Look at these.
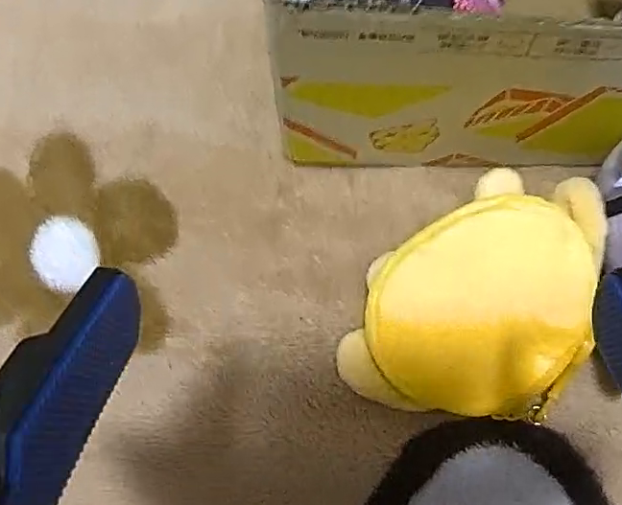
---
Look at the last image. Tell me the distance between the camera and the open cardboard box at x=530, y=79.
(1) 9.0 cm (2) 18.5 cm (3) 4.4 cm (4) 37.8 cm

2

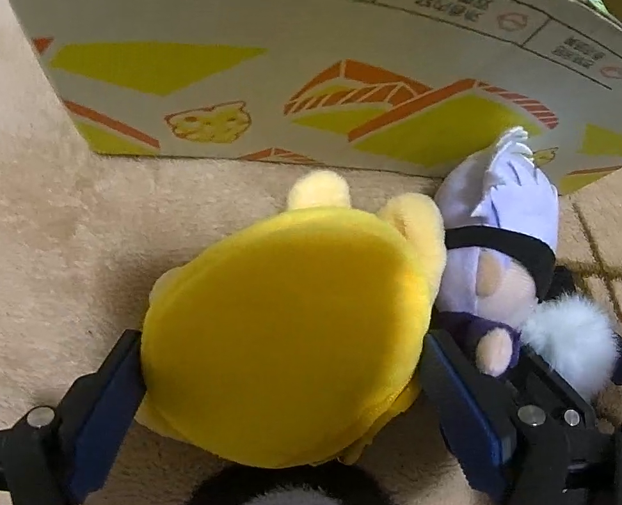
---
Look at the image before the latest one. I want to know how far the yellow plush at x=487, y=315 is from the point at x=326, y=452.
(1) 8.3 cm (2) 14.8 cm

1

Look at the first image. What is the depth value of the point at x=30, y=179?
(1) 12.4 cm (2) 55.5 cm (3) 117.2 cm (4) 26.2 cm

4

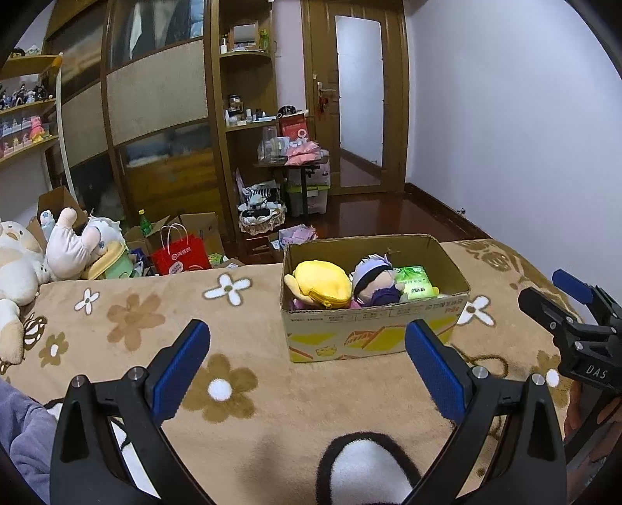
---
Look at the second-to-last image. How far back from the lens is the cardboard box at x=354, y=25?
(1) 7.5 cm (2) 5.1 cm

1

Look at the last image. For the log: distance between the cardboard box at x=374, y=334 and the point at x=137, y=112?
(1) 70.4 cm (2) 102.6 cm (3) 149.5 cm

3

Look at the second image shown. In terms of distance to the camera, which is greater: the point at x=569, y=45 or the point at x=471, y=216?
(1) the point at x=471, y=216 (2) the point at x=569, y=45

1

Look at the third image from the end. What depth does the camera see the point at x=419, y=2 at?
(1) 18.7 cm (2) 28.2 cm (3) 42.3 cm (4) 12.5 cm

1

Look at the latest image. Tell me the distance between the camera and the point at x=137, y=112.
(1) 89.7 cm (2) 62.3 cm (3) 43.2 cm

1

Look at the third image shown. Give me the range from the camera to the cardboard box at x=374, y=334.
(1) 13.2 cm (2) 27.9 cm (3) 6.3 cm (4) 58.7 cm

2

